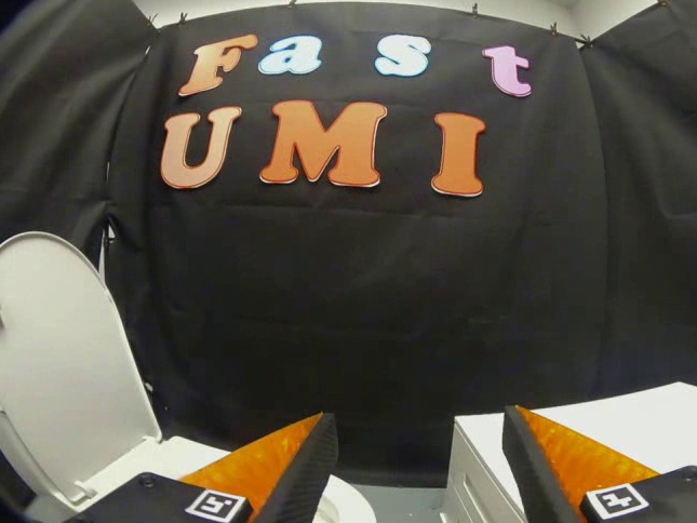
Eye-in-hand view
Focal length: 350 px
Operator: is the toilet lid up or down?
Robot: it's up
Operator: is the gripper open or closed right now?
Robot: the gripper is open, with a wide gap between its two fingers.
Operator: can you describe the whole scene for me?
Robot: a gripper with two orange and black fingers is facing a black cloth backdrop with colourful letters spelling "fast umi" on it. there's a white toilet at the lower left and a white cabinet-like piece at the lower right.
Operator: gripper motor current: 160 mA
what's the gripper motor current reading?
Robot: the gripper motor current is 160 mA.
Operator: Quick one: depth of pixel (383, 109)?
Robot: about 1077 millimeters
